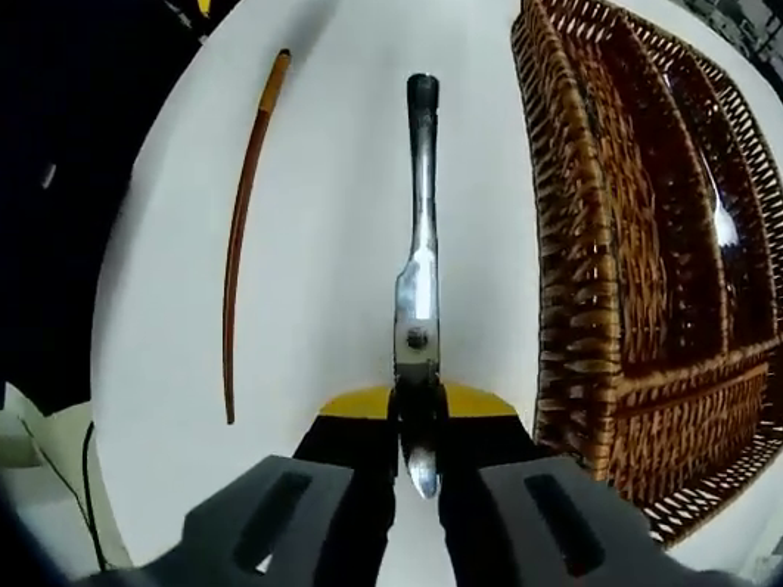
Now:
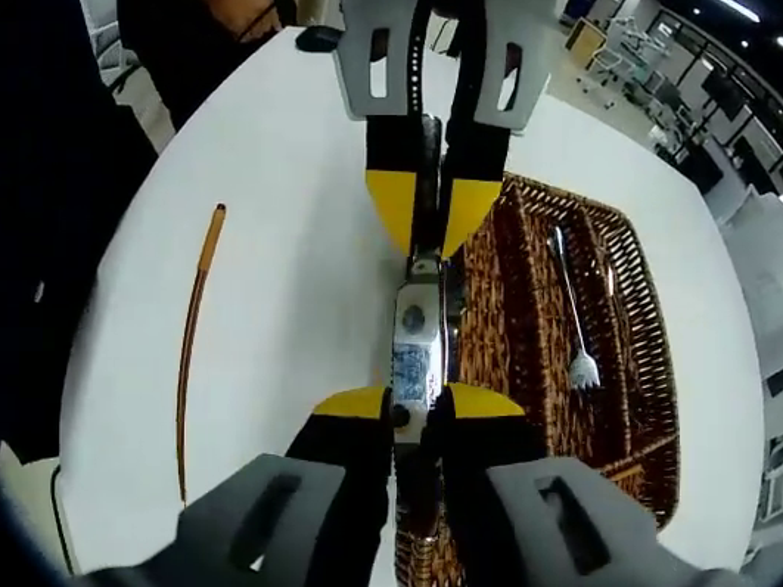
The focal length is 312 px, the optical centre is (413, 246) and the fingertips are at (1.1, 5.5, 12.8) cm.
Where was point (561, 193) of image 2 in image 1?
[666, 35]
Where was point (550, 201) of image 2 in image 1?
[656, 43]
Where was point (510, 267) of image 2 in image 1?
[635, 97]
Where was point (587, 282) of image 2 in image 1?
[710, 131]
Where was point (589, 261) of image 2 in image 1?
[706, 110]
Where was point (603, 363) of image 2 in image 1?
[742, 222]
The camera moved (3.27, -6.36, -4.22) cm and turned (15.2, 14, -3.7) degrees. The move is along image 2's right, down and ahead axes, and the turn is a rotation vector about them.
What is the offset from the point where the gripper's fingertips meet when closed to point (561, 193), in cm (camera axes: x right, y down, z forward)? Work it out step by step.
Match in image 1: (666, 35)
Lens distortion: too large to triangulate
Depth by eye: about 28.1 cm
Right of the camera: about 14.5 cm
Down from the camera: about -5.2 cm
From the fingertips = (right, down, depth) - fingertips = (14.5, -5.2, 28.1) - (1.1, 5.5, 12.8) = (13.4, -10.7, 15.3) cm
Would closing now pinch that exact spot? no
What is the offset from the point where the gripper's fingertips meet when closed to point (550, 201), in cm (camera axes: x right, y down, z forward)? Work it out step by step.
Match in image 1: (656, 43)
Lens distortion: too large to triangulate
Depth by eye: about 29.1 cm
Right of the camera: about 13.8 cm
Down from the camera: about -4.6 cm
From the fingertips = (right, down, depth) - fingertips = (13.8, -4.6, 29.1) - (1.1, 5.5, 12.8) = (12.7, -10.1, 16.3) cm
Would closing now pinch that exact spot? no
